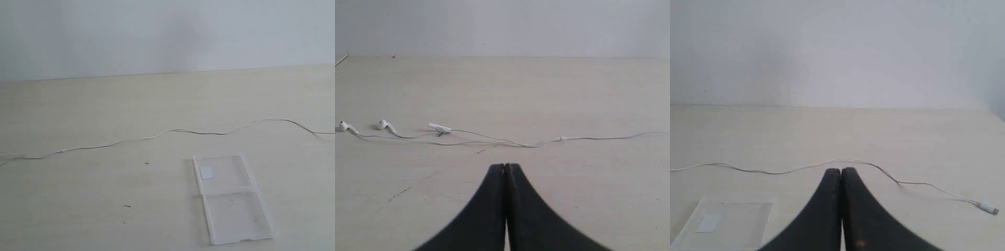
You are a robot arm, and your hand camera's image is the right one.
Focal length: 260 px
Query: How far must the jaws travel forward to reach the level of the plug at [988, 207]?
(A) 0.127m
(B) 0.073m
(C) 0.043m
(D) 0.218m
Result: D
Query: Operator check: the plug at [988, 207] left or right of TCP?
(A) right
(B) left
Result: A
